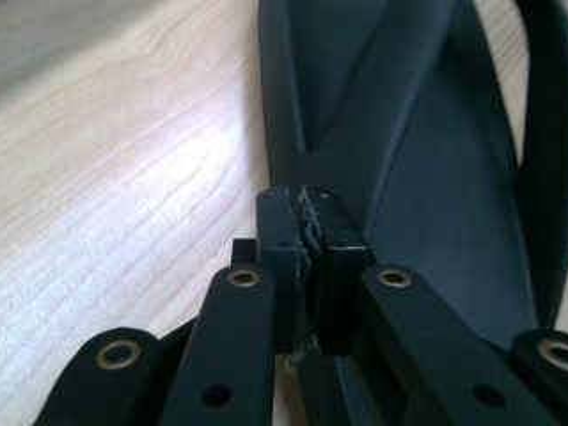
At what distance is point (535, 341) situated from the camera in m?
0.063

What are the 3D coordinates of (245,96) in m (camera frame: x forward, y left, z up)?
(0.166, 0.017, 0.050)

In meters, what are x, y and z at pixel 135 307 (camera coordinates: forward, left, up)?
(0.124, 0.049, -0.032)

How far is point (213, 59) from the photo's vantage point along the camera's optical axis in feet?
0.549

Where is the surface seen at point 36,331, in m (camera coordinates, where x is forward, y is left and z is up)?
(0.113, 0.077, -0.037)

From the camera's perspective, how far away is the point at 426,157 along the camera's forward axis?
0.567ft

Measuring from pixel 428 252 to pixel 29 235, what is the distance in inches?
5.73

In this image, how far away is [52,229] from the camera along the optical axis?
124mm

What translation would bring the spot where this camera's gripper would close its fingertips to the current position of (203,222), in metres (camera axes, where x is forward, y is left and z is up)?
(0.029, 0.032, -0.002)

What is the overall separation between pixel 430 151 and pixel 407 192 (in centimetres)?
2.4

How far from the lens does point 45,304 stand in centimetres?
11.6

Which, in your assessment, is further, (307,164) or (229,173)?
(229,173)

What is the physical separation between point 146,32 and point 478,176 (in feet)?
0.520

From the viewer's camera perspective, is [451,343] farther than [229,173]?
No

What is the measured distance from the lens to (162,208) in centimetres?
13.8

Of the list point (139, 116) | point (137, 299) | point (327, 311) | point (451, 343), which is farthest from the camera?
point (139, 116)

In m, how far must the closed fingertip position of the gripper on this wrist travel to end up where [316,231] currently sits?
0.026

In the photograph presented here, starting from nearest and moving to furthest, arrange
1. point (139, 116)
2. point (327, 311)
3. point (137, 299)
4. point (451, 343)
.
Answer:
1. point (451, 343)
2. point (327, 311)
3. point (137, 299)
4. point (139, 116)

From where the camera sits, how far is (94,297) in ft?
0.399

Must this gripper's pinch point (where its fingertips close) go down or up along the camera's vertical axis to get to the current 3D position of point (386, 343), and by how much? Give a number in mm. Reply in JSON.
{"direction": "down", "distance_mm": 20}

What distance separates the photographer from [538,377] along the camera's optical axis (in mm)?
58

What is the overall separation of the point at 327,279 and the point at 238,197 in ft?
0.251

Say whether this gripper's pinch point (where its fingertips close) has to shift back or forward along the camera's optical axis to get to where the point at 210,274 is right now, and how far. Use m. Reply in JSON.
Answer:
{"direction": "forward", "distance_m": 0.024}

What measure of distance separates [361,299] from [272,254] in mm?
19

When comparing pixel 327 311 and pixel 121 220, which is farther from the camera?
pixel 121 220

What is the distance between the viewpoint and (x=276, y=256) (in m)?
0.078

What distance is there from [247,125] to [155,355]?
0.391 feet
